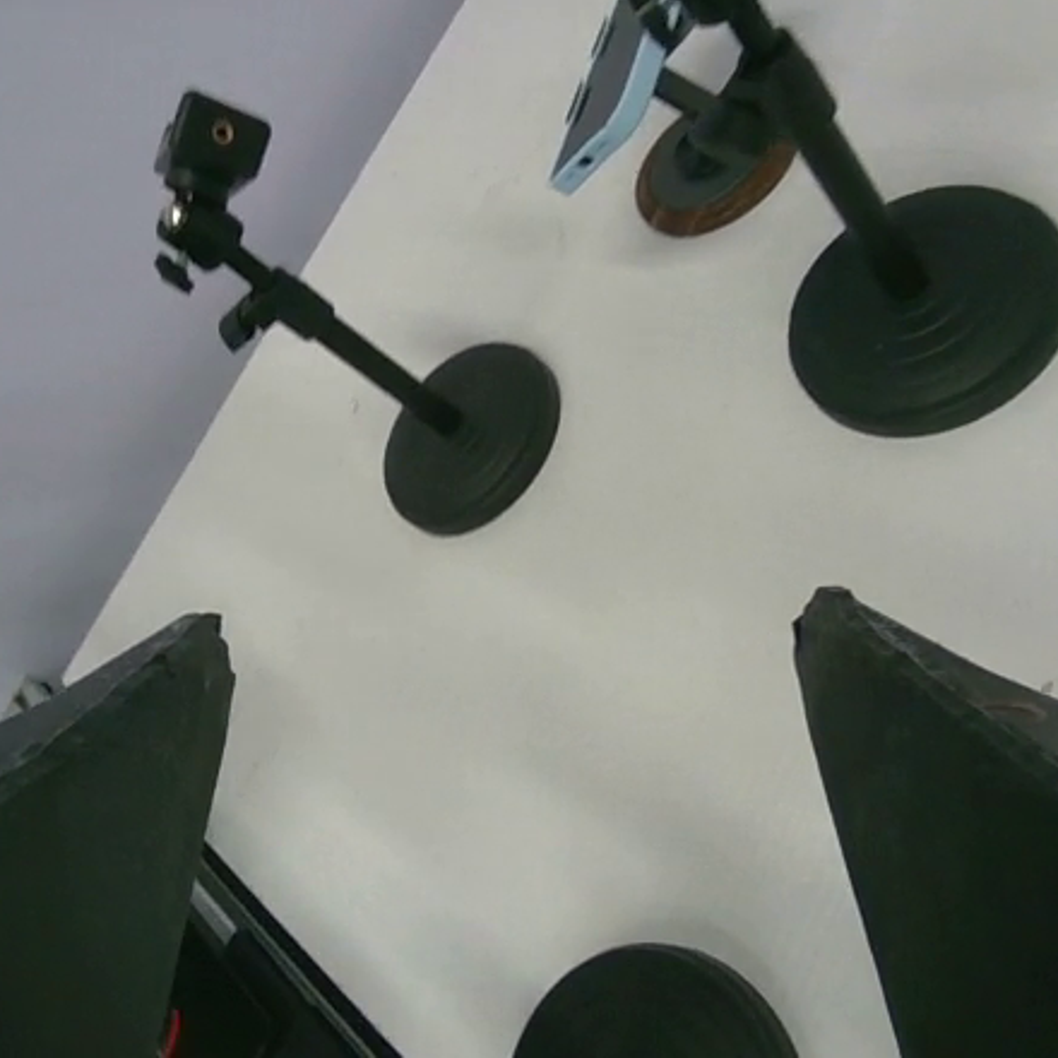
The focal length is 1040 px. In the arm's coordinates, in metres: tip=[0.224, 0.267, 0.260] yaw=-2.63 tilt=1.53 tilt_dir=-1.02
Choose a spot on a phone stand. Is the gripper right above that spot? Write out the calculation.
Phone stand: at (744, 145)
Going straight down, the gripper lands at: (1021, 935)
Error right in the image: about 0.014 m (as if seen from straight overhead; perspective puts the point's pixel left of the landing spot)
Error up in the image: about 0.208 m
Image right, in the arm's axes = (cos(yaw), sin(yaw)) = (cos(-2.63), sin(-2.63)) = (-0.872, -0.490)
Image up, in the arm's axes = (-sin(yaw), cos(yaw)) = (0.490, -0.872)
Move = error right * image right + error up * image up = 0.014 * (-0.872, -0.490) + 0.208 * (0.490, -0.872) = (0.090, -0.188) m
Goal = tip + move = (0.224, 0.267) + (0.090, -0.188) = (0.314, 0.079) m
Distance to move = sqrt(0.090^2 + (-0.188)^2) = 0.208 m
Lined up (within 0.02 m)? 0.208 >= 0.02, so no
